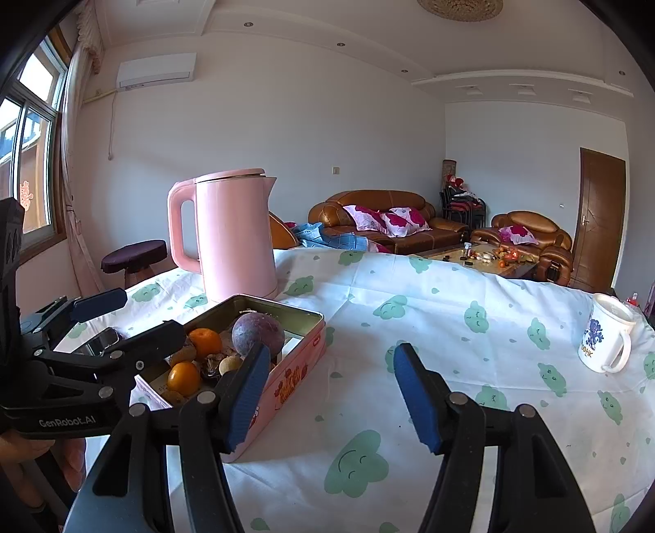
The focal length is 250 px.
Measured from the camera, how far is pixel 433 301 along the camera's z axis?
39.9cm

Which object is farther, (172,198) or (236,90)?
(236,90)

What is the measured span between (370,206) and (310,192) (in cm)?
73.3

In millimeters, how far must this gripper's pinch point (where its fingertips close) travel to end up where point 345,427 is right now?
118

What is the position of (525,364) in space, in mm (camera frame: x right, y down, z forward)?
(259, 109, 247)

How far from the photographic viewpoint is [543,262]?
2142mm

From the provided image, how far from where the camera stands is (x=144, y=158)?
1620 mm

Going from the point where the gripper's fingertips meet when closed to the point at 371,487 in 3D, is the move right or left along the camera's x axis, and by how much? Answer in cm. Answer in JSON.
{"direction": "right", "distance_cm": 3.0}

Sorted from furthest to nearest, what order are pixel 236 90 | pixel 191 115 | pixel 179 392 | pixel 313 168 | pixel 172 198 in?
pixel 313 168, pixel 236 90, pixel 191 115, pixel 172 198, pixel 179 392

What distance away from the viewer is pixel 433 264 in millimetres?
429

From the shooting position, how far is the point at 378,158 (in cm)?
313.6

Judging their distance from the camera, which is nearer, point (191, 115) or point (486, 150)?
point (191, 115)

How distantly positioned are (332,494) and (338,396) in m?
0.109

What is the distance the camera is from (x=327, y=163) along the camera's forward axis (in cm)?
275.1

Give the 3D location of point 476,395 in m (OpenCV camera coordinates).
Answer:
(0.159, 0.123, 0.220)

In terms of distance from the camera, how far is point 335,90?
2.465 metres

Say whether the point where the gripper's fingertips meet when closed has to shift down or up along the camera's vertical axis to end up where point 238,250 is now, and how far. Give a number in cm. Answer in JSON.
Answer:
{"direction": "up", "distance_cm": 8.7}

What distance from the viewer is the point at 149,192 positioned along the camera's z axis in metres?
1.766

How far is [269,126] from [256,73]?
68.1 cm

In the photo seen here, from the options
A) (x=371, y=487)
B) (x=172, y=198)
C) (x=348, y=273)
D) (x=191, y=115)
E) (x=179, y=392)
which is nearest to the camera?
(x=371, y=487)

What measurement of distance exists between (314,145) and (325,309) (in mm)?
2722

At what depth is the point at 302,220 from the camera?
280.3cm

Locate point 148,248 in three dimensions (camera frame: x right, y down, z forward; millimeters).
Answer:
(-1450, -268, 1605)

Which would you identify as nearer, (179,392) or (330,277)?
(179,392)

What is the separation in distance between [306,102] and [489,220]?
3.375m

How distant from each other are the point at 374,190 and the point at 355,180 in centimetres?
28.0

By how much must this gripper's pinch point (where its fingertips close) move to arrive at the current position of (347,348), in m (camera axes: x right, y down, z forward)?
(0.020, 0.047, 0.182)
